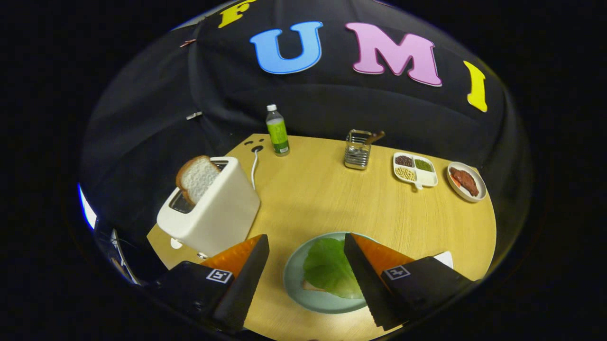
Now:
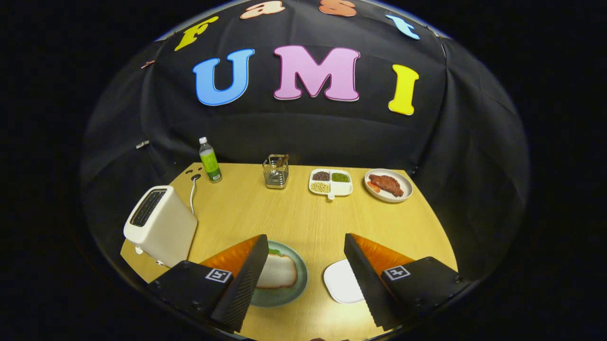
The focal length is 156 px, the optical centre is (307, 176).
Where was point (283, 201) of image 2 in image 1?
[366, 184]
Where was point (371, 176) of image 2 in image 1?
[451, 169]
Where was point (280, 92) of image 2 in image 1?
[361, 65]
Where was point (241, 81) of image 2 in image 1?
[313, 50]
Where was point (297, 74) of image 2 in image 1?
[376, 50]
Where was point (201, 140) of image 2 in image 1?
[269, 107]
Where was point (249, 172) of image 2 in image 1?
[322, 147]
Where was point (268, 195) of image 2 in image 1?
[347, 176]
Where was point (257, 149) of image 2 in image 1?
[331, 124]
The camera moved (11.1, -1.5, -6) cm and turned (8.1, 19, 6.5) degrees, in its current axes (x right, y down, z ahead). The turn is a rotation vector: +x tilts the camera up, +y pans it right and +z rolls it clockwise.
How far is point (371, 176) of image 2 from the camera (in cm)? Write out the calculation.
Match in image 1: (451, 169)
Lens distortion: too large to triangulate
Depth by eye ≈ 60.3 cm
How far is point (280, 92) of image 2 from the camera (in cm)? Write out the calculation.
Match in image 1: (361, 65)
Lens distortion: too large to triangulate
Depth by eye ≈ 56.3 cm
